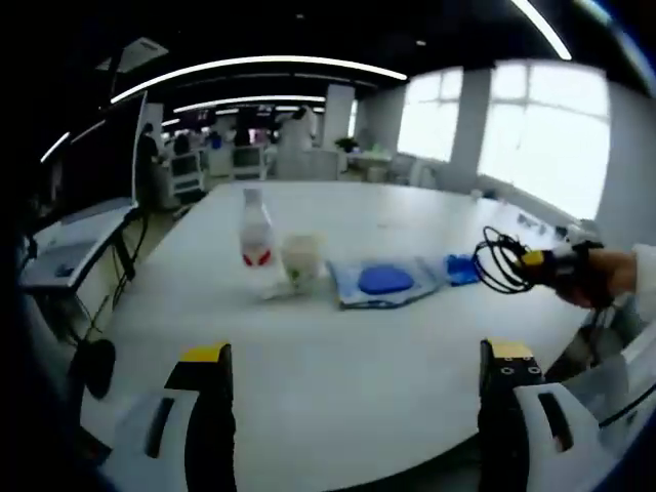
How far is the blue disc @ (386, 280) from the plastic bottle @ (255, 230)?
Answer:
I get 24.2 cm.
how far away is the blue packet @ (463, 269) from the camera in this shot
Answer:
Depth: 45.6 cm.
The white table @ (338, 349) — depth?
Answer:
It's roughly 26.7 cm from the lens.
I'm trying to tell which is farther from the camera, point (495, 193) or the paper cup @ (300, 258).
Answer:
That would be point (495, 193).
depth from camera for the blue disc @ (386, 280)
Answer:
Around 39.2 cm.
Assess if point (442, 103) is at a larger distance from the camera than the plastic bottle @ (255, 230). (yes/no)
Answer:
Yes
